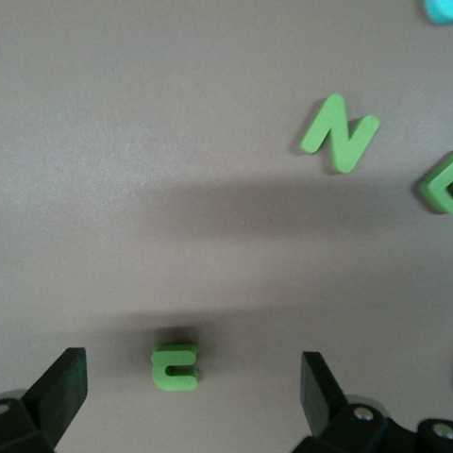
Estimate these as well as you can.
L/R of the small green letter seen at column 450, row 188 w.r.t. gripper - Right
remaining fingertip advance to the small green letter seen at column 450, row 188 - 34 mm
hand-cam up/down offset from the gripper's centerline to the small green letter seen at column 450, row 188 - Up 82 mm
